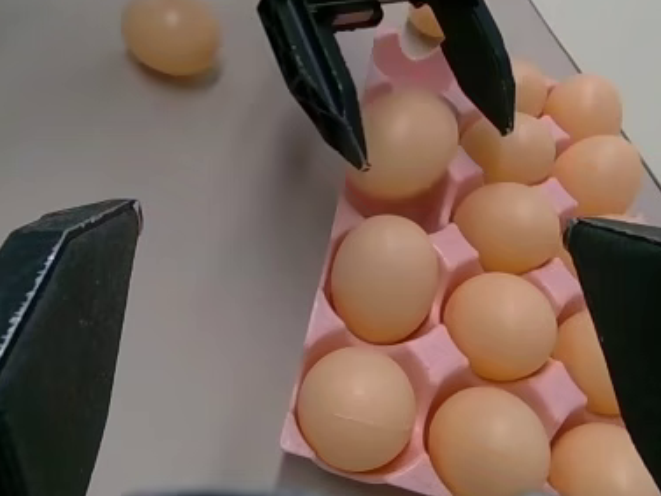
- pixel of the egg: (407, 141)
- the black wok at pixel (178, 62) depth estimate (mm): not in the image
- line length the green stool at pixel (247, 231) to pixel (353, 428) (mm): not in the image
